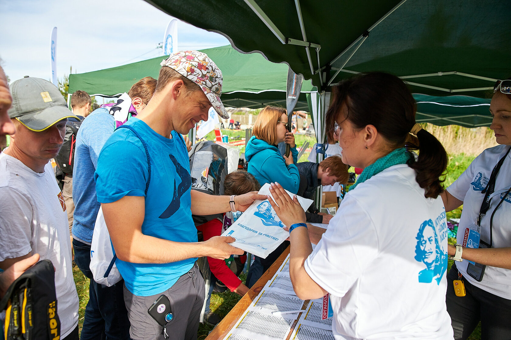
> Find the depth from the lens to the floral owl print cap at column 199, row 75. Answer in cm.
about 101.9cm
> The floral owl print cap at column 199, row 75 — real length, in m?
about 0.252m
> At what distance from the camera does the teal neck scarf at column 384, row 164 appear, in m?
about 0.846m
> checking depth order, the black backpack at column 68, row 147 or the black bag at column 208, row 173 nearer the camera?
the black bag
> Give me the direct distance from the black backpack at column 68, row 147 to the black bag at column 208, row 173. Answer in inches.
about 52.6in
